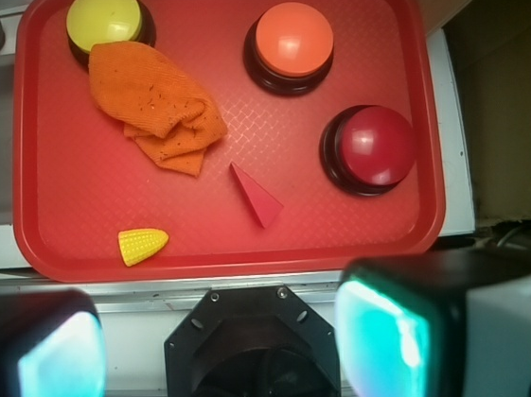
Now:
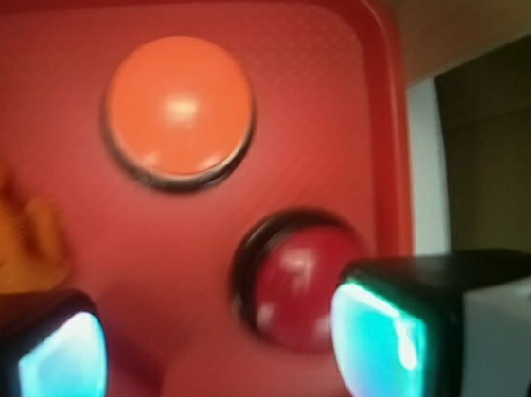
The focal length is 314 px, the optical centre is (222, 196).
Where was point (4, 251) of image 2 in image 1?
[198, 112]
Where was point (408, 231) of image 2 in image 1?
[432, 121]
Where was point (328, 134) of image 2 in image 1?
[377, 66]
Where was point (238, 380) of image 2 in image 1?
[324, 214]
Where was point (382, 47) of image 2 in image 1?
[409, 13]
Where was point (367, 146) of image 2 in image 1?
[403, 74]
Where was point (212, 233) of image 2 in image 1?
[307, 121]
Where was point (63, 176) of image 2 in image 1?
[219, 85]
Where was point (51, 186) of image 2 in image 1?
[212, 90]
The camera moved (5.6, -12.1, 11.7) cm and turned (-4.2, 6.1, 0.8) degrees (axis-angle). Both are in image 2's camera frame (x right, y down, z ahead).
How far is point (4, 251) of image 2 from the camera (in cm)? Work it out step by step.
In image 1: (198, 112)
Lens distortion: too large to triangulate
Estimated depth ~ 14.8 cm
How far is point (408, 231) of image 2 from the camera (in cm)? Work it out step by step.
In image 1: (432, 121)
Lens distortion: too large to triangulate
Estimated depth ~ 19.2 cm
